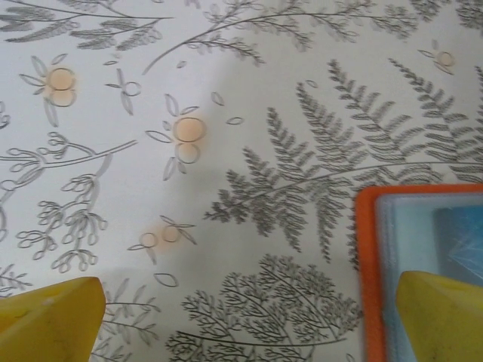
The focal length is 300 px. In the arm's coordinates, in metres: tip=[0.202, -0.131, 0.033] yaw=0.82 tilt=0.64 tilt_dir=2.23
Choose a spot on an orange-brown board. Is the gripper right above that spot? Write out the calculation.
Orange-brown board: at (370, 265)
Where the gripper would land: (242, 278)
Offset right in the picture ~ 0.052 m
Offset up in the picture ~ 0.003 m
Picture right, in the arm's axes = (cos(yaw), sin(yaw)) = (cos(0.82), sin(0.82)) = (0.682, 0.731)
Picture up, in the arm's axes = (-sin(yaw), cos(yaw)) = (-0.731, 0.682)
Move = offset right * picture right + offset up * picture up = 0.052 * (0.682, 0.731) + 0.003 * (-0.731, 0.682) = (0.033, 0.040) m
Goal = tip + move = (0.202, -0.131) + (0.033, 0.040) = (0.235, -0.091) m
Length of the move = sqrt(0.033**2 + 0.040**2) = 0.052 m
Lined up (within 0.02 m)? 0.052 >= 0.02, so no
